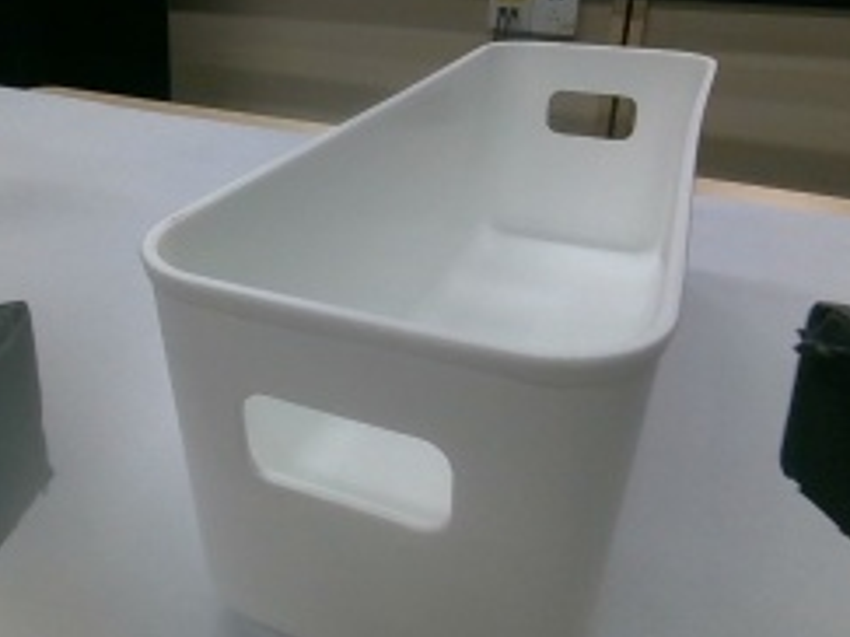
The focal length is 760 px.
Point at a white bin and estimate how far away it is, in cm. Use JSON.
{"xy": [418, 288], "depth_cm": 31.5}
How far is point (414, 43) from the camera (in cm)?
159.4
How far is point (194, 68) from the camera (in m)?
1.86
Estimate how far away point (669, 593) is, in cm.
20.0
